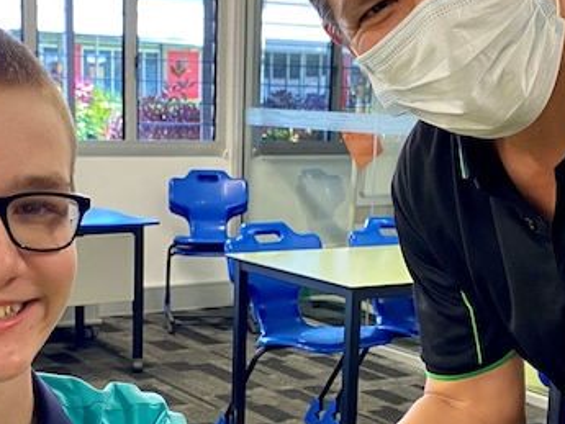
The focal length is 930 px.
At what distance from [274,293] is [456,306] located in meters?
2.55

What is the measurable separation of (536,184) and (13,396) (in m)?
0.70

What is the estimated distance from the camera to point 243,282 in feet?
12.5

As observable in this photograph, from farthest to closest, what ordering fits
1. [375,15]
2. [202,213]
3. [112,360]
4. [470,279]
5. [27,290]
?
1. [202,213]
2. [112,360]
3. [470,279]
4. [375,15]
5. [27,290]

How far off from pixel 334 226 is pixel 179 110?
1491 millimetres

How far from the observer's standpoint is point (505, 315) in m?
1.31

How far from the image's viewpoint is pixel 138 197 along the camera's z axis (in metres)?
6.57

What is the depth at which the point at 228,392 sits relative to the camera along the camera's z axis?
4636mm

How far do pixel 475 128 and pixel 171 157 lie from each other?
5.63 meters

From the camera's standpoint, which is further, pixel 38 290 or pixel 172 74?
pixel 172 74

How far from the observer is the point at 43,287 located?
937mm

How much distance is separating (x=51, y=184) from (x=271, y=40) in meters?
6.01

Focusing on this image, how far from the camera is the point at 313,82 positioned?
6665 millimetres

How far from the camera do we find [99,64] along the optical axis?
6574 mm

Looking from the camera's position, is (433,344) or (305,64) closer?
(433,344)

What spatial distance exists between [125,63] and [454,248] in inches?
220

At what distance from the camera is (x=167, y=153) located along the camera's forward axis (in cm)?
670

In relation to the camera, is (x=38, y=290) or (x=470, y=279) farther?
(x=470, y=279)

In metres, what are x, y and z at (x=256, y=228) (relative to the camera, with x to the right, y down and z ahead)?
(-0.12, 0.08, 4.22)

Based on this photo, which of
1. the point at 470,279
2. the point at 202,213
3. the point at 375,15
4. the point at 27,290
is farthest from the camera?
the point at 202,213

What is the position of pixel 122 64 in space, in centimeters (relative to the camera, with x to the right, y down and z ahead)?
(-116, -106, 664)

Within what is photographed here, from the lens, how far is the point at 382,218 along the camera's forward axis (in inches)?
183

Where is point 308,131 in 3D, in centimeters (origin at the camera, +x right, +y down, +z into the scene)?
(18, -57, 664)
